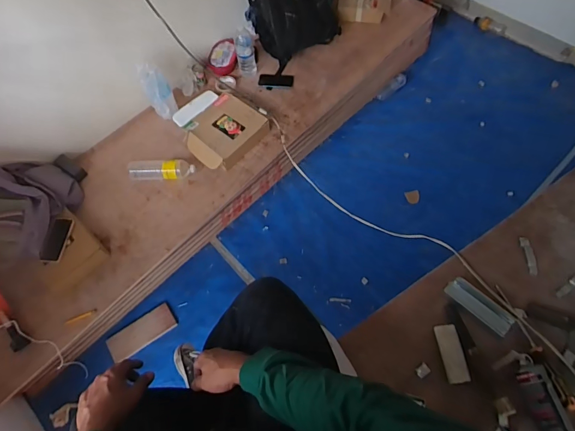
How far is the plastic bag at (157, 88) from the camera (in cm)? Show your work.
Edge pixels: (142, 64), (171, 119)
Physical size across the line of sight ≈ 26.1 cm
Size in pixels = sqrt((171 - 142)^2 + (119 - 64)^2) = 62 px
Focal length ≈ 380 px
Depth = focal length * physical size / size in pixels = 380 * 26.1 / 62 = 160.0 cm
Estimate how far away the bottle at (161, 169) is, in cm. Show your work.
Edge pixels: (128, 171), (195, 169)
Physical size across the line of sight ≈ 27.0 cm
Size in pixels = sqrt((195 - 128)^2 + (171 - 169)^2) = 67 px
Depth = focal length * physical size / size in pixels = 380 * 27.0 / 67 = 153.1 cm
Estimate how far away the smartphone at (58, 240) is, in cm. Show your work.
Edge pixels: (66, 218), (49, 262)
Physical size across the line of sight ≈ 17.0 cm
Size in pixels = sqrt((66 - 49)^2 + (262 - 218)^2) = 47 px
Depth = focal length * physical size / size in pixels = 380 * 17.0 / 47 = 137.4 cm
